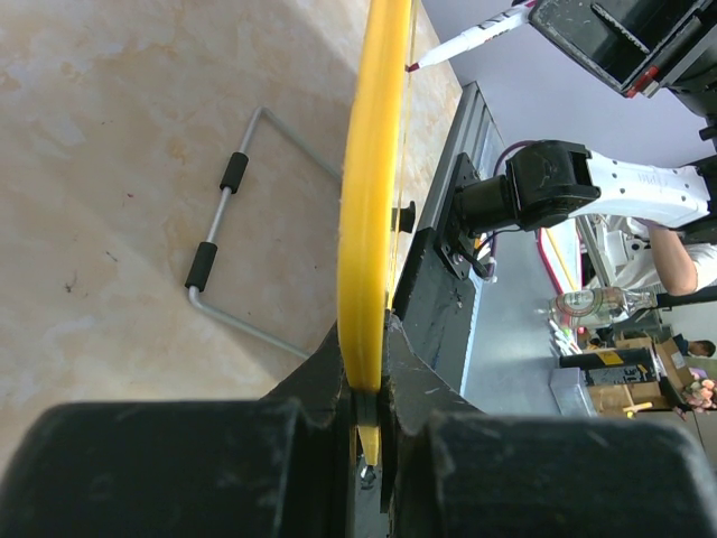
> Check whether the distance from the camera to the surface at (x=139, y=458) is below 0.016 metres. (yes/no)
No.
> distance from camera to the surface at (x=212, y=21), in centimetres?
I'd say 28.0 centimetres.
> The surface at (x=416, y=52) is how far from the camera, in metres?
It's 0.556 metres away.
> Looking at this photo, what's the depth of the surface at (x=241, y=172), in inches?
10.6 inches, roughly.
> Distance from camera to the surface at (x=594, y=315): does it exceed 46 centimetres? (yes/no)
Yes.
